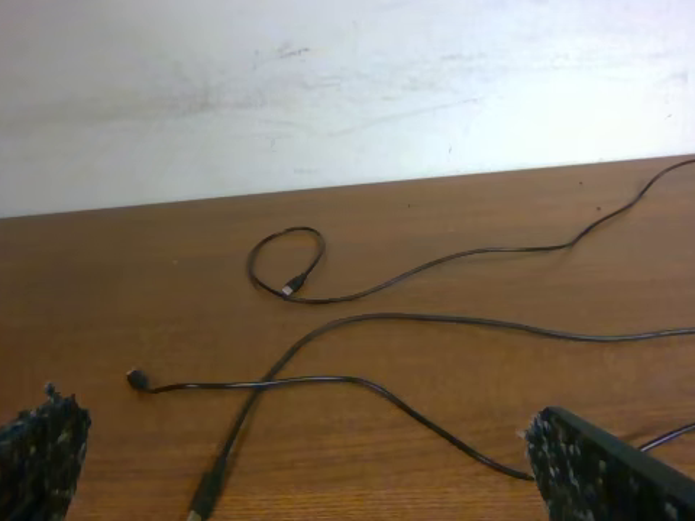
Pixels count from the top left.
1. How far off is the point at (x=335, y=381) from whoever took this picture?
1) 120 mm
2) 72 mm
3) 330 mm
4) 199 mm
3
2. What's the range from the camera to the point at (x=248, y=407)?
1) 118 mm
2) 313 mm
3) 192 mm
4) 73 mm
2
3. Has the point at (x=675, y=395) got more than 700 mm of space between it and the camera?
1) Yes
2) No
2
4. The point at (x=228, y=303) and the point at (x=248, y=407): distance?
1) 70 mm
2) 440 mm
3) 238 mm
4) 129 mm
4
